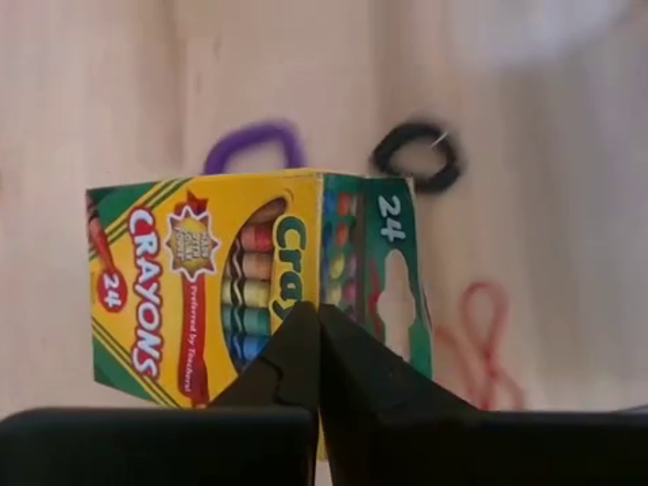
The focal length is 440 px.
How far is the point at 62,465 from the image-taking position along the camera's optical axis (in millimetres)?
32

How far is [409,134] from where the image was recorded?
0.25 metres

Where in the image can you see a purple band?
[254,142]

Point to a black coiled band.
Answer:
[416, 153]

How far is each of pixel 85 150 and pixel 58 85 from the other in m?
0.04

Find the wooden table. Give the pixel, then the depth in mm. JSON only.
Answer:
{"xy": [54, 81], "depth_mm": 198}

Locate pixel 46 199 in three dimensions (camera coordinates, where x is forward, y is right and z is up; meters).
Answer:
(0.190, -0.129, 0.020)

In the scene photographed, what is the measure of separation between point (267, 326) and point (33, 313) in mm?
132

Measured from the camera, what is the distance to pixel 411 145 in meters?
0.26

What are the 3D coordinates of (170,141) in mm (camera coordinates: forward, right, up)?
(213, -77, 51)

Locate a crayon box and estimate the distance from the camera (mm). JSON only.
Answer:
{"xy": [255, 276], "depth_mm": 118}

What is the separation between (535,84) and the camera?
11.64 inches

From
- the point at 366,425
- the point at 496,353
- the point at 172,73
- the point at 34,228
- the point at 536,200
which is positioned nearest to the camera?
the point at 366,425

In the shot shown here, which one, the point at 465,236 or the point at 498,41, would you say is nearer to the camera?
the point at 465,236

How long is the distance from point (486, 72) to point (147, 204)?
238 mm

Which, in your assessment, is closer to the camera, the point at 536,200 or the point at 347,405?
the point at 347,405

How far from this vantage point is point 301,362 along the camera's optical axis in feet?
0.24

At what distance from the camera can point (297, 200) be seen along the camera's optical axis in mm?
115

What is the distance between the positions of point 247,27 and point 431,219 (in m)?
0.15

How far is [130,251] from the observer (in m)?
0.14

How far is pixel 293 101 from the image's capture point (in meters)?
0.24
